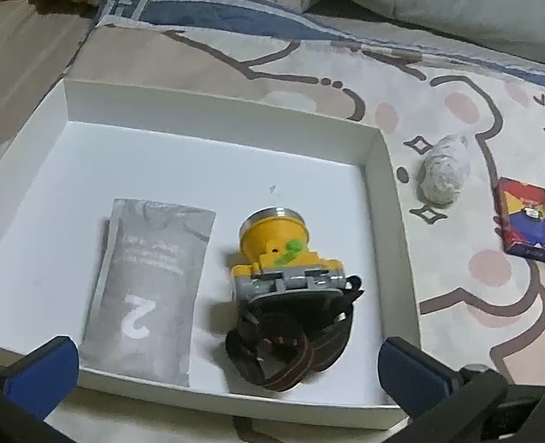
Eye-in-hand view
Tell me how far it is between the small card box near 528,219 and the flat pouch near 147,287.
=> 31.9 cm.
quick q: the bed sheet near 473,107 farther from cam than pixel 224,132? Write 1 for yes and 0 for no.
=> 1
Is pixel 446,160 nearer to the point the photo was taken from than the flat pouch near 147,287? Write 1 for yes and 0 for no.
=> 0
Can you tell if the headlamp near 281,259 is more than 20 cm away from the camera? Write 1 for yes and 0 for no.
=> 1
